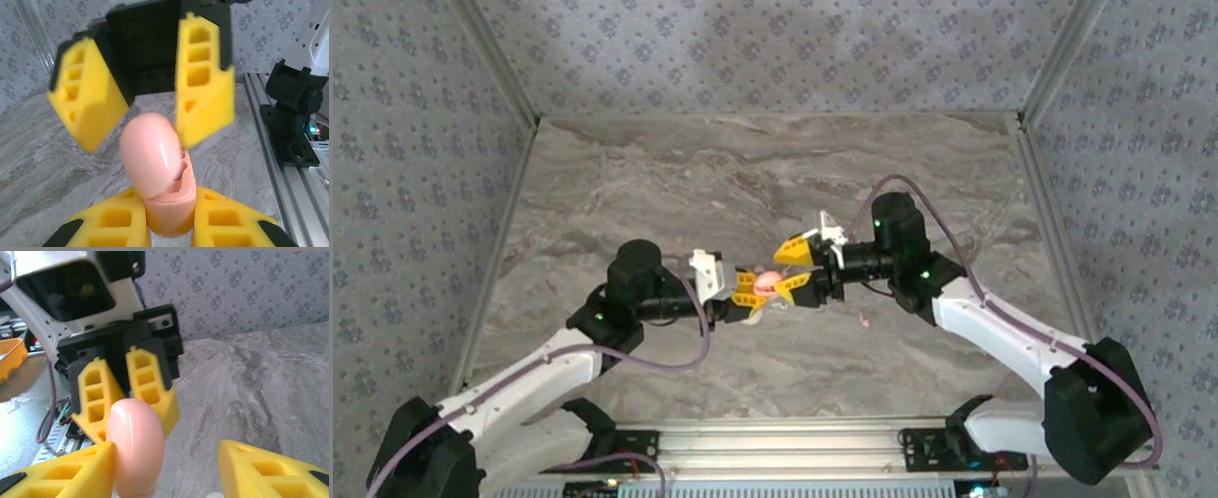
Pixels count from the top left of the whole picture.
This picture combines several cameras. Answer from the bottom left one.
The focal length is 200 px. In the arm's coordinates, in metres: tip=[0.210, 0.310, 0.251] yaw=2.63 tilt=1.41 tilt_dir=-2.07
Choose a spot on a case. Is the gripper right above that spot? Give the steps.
Case: pixel (134, 444)
Where the gripper would land: (167, 450)
Offset right in the picture ≈ -0.012 m
Offset up in the picture ≈ -0.005 m (measured parallel to the ground, though from here the point appears above the landing spot)
Picture right, in the arm's axes = (cos(yaw), sin(yaw)) = (cos(2.63), sin(2.63)) = (-0.872, 0.490)
Picture up, in the arm's axes = (-sin(yaw), cos(yaw)) = (-0.490, -0.872)
Move = offset right * picture right + offset up * picture up = -0.012 * (-0.872, 0.490) + (-0.005) * (-0.490, -0.872) = (0.013, -0.002) m
Goal = tip + move = (0.210, 0.310) + (0.013, -0.002) = (0.223, 0.308) m
Length of the move = sqrt(0.013^2 + (-0.002)^2) = 0.013 m
Lined up (within 0.02 m)? 0.013 < 0.02, so yes
